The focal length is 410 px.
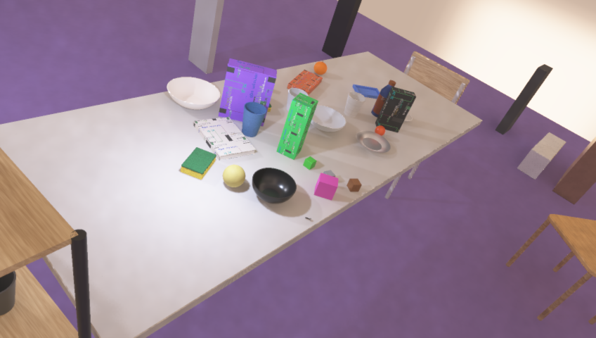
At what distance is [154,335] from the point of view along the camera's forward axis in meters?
1.719

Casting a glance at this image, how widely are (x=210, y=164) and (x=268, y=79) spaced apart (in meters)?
0.368

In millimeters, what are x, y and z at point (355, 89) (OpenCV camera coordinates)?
(273, -377, 1977)

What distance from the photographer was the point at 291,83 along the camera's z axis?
1.799 m

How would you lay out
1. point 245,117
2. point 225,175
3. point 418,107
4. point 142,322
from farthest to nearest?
1. point 418,107
2. point 245,117
3. point 225,175
4. point 142,322

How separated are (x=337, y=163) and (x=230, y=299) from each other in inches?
35.84

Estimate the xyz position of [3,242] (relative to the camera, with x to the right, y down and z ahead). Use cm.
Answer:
(-38.9, 9.7, 54.9)

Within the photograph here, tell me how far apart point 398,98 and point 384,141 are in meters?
0.186

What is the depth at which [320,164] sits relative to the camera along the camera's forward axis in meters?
1.441

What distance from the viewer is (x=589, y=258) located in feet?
7.228

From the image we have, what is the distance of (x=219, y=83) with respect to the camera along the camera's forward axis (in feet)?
5.506

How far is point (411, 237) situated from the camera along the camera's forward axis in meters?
2.644

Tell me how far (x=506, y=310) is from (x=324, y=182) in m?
1.753

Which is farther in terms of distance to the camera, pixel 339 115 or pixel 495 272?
pixel 495 272

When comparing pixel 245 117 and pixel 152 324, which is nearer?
pixel 152 324

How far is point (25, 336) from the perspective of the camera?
2.443ft

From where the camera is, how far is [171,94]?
4.670ft
